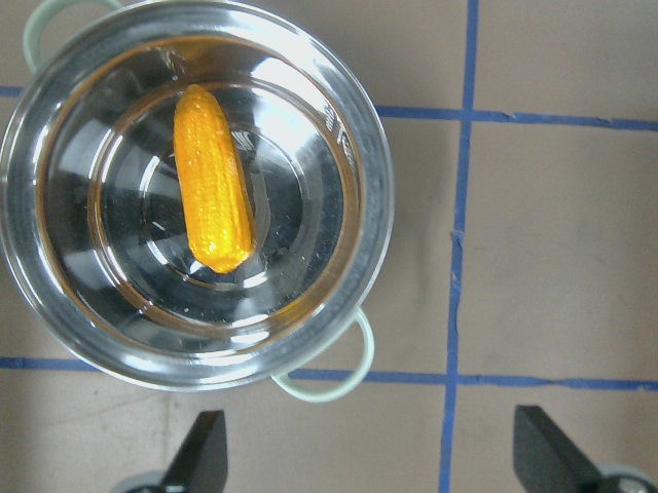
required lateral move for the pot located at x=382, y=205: Right
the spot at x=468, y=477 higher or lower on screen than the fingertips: Lower
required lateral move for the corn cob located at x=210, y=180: Left
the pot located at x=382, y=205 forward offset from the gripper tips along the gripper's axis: 14.0 centimeters
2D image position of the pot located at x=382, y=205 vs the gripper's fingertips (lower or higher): Higher
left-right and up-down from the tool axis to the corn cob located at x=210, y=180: Left by 9.7 centimeters, up by 8.8 centimeters
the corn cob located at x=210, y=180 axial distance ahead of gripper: 17.9 centimeters
